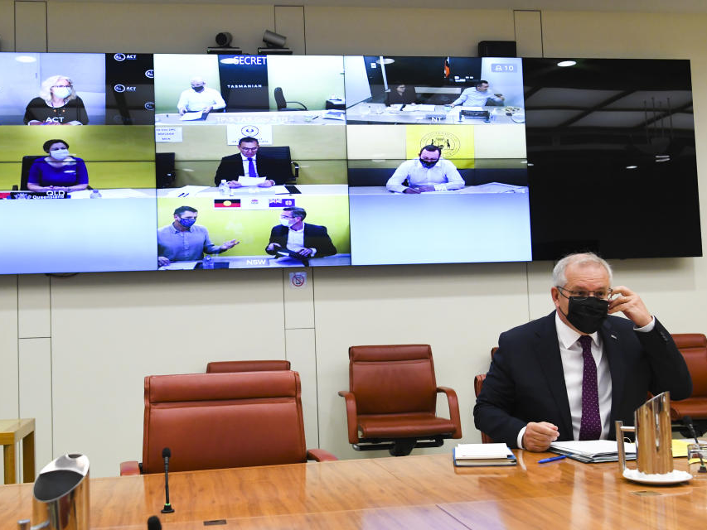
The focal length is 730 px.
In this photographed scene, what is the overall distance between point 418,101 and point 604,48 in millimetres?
1708

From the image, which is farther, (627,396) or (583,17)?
(583,17)

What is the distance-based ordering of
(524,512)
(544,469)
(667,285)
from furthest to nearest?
(667,285) > (544,469) > (524,512)

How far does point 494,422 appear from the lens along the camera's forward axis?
2712 millimetres

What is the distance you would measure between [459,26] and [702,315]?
9.89ft

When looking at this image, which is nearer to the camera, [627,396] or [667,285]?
[627,396]

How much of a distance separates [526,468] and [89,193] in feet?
12.5

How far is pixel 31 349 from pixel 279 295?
70.0 inches

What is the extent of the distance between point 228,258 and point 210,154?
0.75m

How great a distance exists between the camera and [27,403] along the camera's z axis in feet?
16.5

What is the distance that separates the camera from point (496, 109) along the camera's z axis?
5.53 meters

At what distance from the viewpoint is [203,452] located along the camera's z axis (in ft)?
8.79

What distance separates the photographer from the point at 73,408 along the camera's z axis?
5.08m

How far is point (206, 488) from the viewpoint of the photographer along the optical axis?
213cm

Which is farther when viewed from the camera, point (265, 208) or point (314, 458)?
point (265, 208)

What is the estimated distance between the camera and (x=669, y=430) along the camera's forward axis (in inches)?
77.3

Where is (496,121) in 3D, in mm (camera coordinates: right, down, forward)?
(1083, -1086, 5526)

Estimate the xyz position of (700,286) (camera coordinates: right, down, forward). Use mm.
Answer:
(2797, 177, 5922)

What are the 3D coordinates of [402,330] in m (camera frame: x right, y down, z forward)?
(0.37, 0.49, 5.52)

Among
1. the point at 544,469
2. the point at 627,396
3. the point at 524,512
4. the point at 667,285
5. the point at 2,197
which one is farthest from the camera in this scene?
the point at 667,285

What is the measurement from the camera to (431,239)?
5.38 m

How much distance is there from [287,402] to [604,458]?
3.87 feet

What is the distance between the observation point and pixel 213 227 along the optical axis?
512cm
